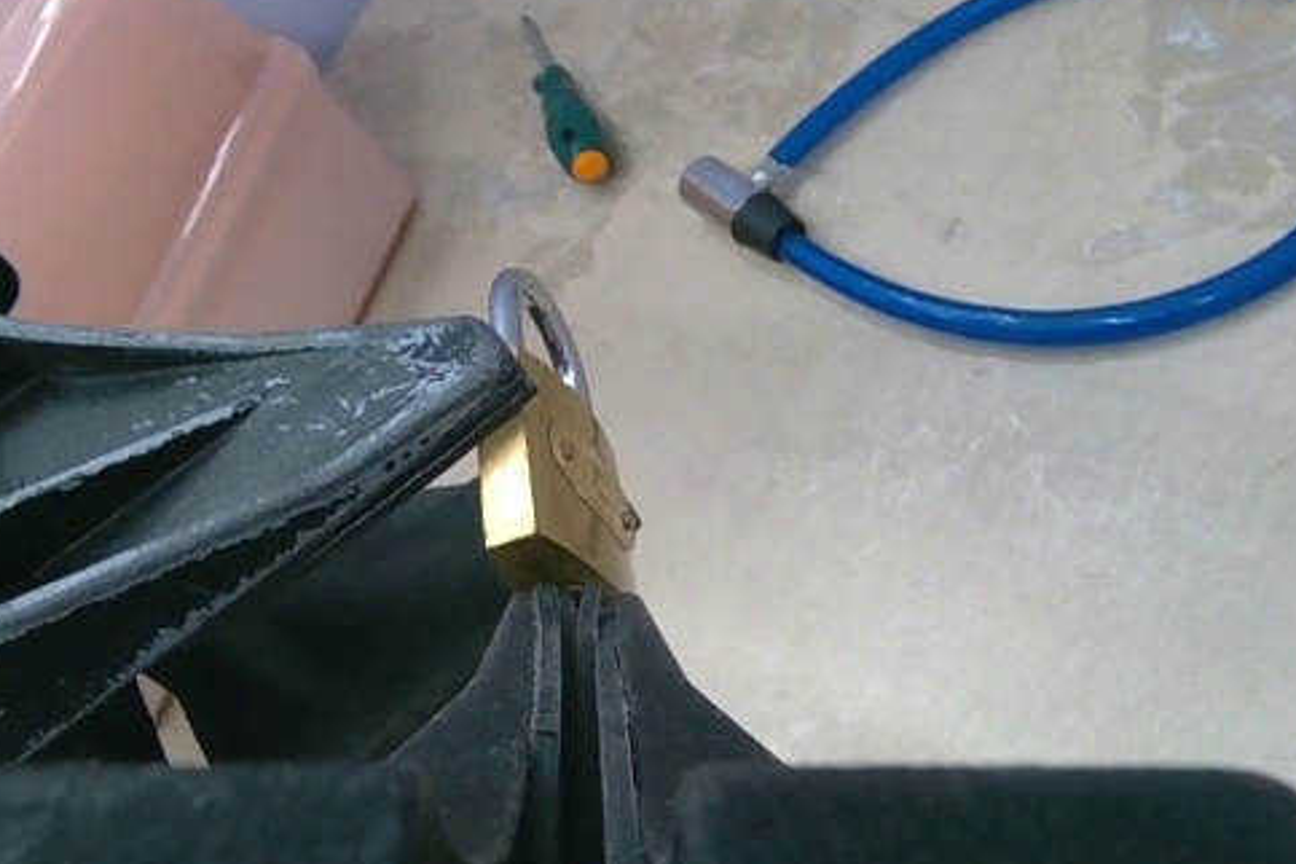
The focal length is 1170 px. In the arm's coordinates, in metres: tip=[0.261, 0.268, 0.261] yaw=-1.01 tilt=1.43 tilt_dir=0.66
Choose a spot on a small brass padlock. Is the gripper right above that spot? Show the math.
Small brass padlock: pixel (559, 513)
Where the gripper would land: (586, 589)
Gap right in the picture ≈ -0.001 m
Gap up in the picture ≈ 0.009 m
Picture right, in the arm's axes = (cos(yaw), sin(yaw)) = (cos(-1.01), sin(-1.01)) = (0.532, -0.847)
Picture up, in the arm's axes = (-sin(yaw), cos(yaw)) = (0.847, 0.532)
Move = gap right * picture right + gap up * picture up = -0.001 * (0.532, -0.847) + 0.009 * (0.847, 0.532) = (0.007, 0.006) m
Target = tip + move = (0.261, 0.268) + (0.007, 0.006) = (0.268, 0.274) m
Distance to move = sqrt(0.007^2 + 0.006^2) = 0.009 m
Lined up (within 0.02 m)? 0.009 < 0.02, so yes
